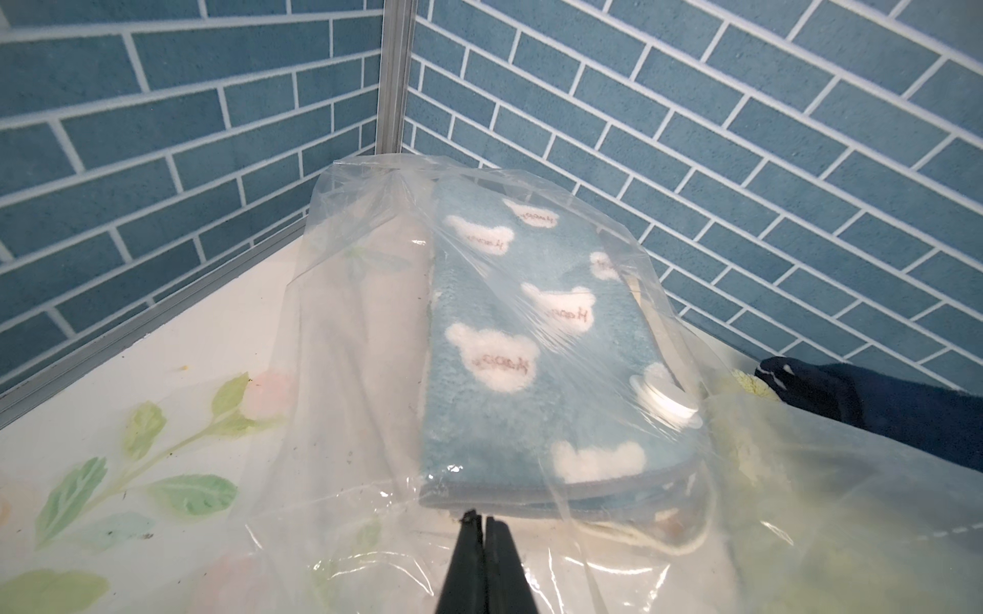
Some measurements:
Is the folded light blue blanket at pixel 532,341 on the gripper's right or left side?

right

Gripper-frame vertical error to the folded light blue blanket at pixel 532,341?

44 mm down

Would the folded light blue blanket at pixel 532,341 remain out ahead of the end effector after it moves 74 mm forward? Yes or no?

yes

